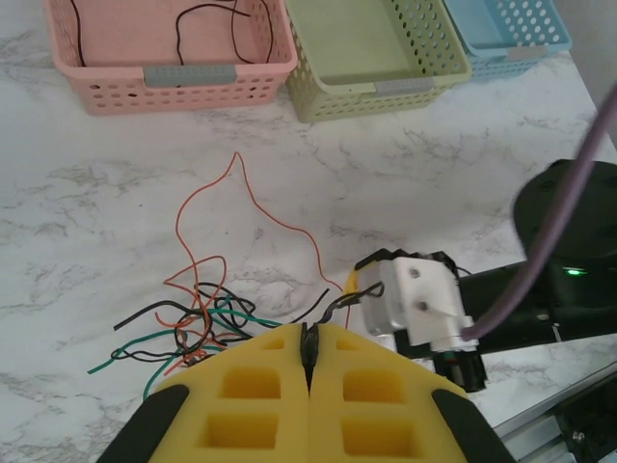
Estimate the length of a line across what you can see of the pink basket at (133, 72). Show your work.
Real size ≈ 20.6 cm
Edges: (53, 57), (296, 57)
Size in pixels = 296 - 53 = 243 px
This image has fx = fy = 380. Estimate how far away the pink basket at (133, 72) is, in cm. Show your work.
Depth = focal length · real size / size in pixels = 380 · 20.6 / 243 = 32.2 cm
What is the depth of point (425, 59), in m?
0.50
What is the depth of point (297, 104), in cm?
43.8
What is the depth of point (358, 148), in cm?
46.4
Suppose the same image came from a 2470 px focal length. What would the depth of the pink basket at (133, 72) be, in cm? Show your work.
Depth = focal length · real size / size in pixels = 2470 · 20.6 / 243 = 209.4 cm
